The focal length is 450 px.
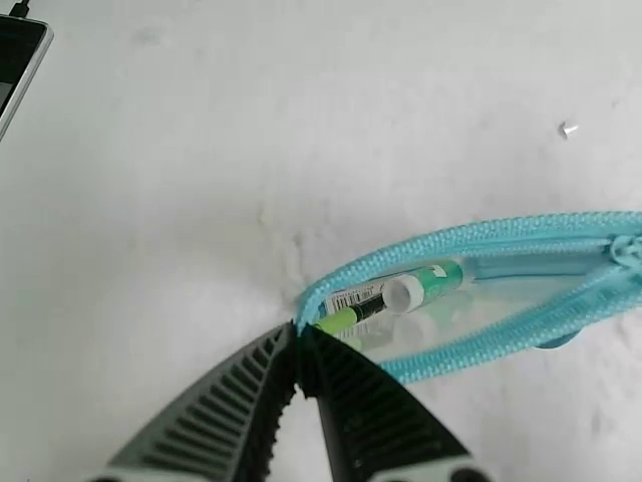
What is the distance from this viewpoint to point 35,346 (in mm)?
322

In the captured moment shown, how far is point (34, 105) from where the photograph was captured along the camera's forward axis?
1.200 ft

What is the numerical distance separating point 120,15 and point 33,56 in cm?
7.9

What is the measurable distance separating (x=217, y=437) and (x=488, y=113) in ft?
1.082

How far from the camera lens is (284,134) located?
353 mm

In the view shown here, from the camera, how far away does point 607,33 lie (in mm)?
363

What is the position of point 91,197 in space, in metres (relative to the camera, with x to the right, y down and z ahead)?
(-0.174, -0.033, 0.346)

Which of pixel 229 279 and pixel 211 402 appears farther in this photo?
pixel 229 279

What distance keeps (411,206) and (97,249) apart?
235 mm

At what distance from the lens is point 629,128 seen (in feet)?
1.129

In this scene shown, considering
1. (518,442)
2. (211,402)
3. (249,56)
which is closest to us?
(211,402)

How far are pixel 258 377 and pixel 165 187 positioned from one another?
26.3 cm

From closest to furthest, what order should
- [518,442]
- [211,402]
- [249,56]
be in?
1. [211,402]
2. [518,442]
3. [249,56]

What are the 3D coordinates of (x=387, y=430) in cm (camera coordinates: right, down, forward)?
(1.4, 3.8, 9.2)

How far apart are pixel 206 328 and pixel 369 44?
10.07 inches

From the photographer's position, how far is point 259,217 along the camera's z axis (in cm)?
33.8

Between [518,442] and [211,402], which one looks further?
[518,442]

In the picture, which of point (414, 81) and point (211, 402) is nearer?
point (211, 402)

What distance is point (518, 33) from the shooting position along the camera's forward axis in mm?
365

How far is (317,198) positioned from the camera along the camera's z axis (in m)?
0.340

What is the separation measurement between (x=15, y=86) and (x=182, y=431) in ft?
1.268

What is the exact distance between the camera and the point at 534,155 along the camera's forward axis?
13.46 inches

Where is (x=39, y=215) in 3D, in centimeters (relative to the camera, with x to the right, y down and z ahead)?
(-21.3, -2.0, 34.4)
